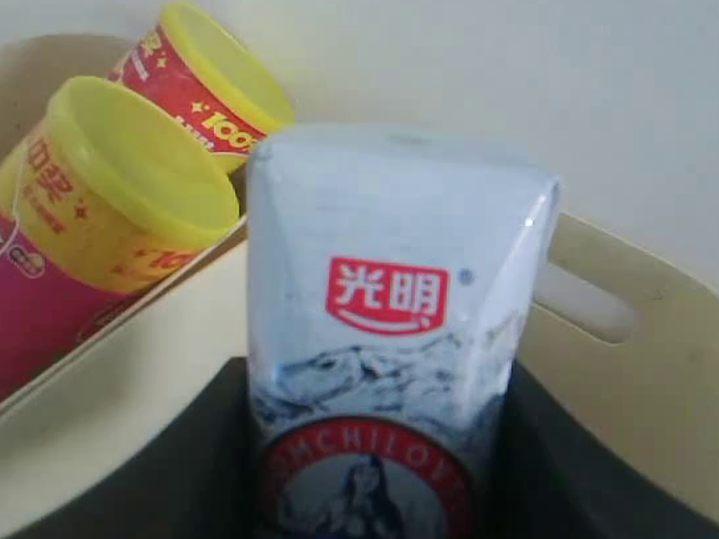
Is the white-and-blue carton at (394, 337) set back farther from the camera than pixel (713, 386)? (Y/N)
N

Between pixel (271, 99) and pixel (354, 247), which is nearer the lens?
Pixel (354, 247) sits closer.

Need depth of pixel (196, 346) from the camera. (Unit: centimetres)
Looks like 23.1 cm.

